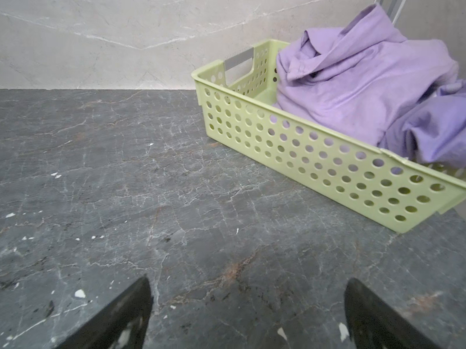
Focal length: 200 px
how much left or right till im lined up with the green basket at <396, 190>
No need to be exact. Looks like 13 centimeters right.
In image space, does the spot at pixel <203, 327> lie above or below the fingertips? In the 2D image, the spot at pixel <203, 327> is below the fingertips.
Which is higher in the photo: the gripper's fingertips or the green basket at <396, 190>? In the photo, the green basket at <396, 190> appears higher than the gripper's fingertips.
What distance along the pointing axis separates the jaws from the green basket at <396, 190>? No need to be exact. Something like 9 centimeters.
